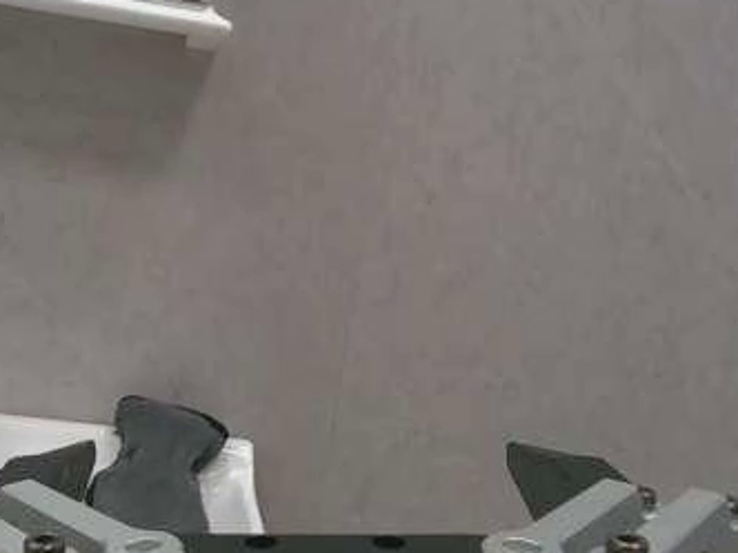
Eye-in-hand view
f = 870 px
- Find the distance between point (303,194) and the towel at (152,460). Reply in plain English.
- The actual distance between point (303,194) and the towel at (152,460) is close to 28.2 centimeters.
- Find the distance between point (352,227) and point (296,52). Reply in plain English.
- The actual distance between point (352,227) and point (296,52) is close to 17.4 centimeters.
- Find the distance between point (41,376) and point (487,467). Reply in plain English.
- The actual distance between point (41,376) and point (487,467) is close to 45.7 centimeters.
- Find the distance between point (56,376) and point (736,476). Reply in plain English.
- The actual distance between point (56,376) and point (736,476) is close to 72.1 centimeters.
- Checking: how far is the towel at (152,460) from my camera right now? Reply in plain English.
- In this image, the depth of the towel at (152,460) is roughly 74.1 centimeters.
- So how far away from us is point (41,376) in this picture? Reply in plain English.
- The camera sees point (41,376) at a depth of 78.7 centimeters.
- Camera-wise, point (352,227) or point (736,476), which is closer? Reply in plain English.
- Weighing point (352,227) against point (736,476) for camera distance, the nearer is point (352,227).
